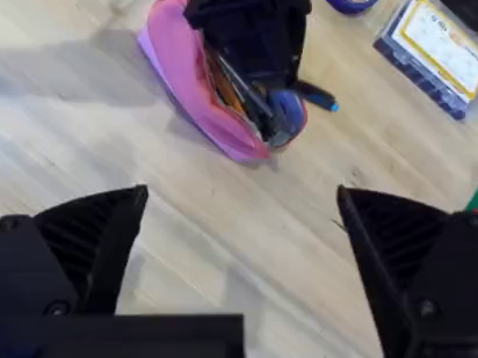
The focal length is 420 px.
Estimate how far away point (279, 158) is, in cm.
55.4
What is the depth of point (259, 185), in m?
0.536
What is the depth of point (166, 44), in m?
0.483
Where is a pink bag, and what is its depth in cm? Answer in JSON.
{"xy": [169, 41], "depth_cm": 47.7}
